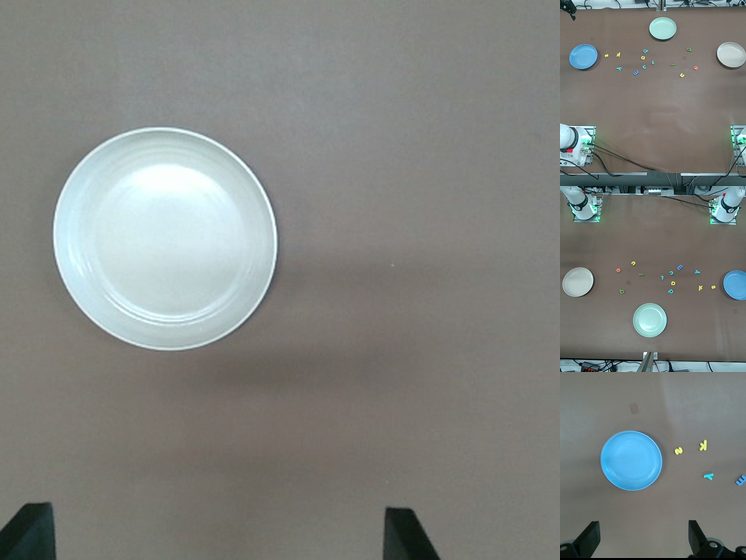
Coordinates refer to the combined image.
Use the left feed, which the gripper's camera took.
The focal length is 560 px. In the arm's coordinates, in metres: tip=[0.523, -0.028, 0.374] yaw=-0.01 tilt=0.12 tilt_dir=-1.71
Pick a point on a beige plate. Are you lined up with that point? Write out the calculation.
Beige plate: at (165, 239)
Spot straight below the gripper: (251, 289)
Gap right in the image ≈ -0.078 m
Gap up in the image ≈ 0.045 m
Image right, in the arm's axes = (cos(yaw), sin(yaw)) = (cos(-0.01), sin(-0.01)) = (1.000, -0.010)
Image up, in the arm's axes = (-sin(yaw), cos(yaw)) = (0.010, 1.000)
Move = gap right × image right + gap up × image up = -0.078 × (1.000, -0.010) + 0.045 × (0.010, 1.000) = (-0.078, 0.046) m
Target = tip + move = (0.523, -0.028) + (-0.078, 0.046) = (0.445, 0.018) m
Length of the move = √((-0.078)² + 0.046²) = 0.091 m
Lined up (within 0.02 m)? 0.091 ≥ 0.02, so no
